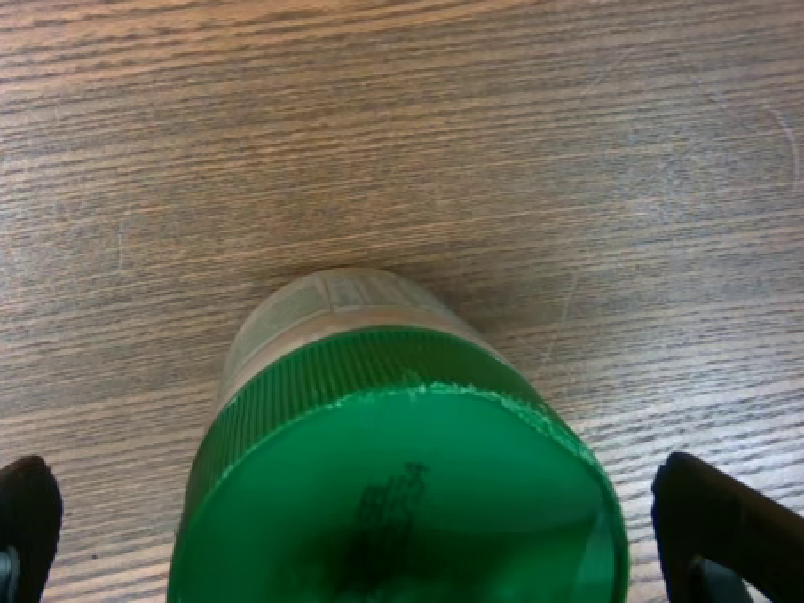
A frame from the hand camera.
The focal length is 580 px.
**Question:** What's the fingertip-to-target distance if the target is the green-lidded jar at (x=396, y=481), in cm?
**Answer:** 2.2 centimeters

